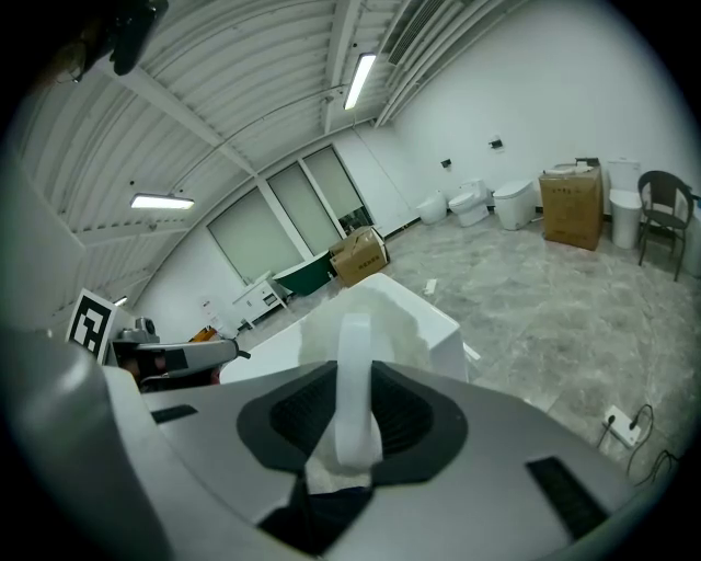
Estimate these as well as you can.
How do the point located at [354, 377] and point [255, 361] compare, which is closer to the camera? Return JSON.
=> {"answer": "point located at [354, 377]"}
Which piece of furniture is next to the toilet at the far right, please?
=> A dark chair
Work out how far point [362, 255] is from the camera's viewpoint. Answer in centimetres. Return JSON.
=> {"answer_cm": 243}
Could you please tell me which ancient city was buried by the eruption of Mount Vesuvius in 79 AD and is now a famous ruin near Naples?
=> Pompeii
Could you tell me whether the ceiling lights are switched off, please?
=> No, they are on.
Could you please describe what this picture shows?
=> A fisheye view from a gripper holding a white object over a white surface, in a room with toilets along the wall, cardboard boxes, a chair and a grey tiled floor.
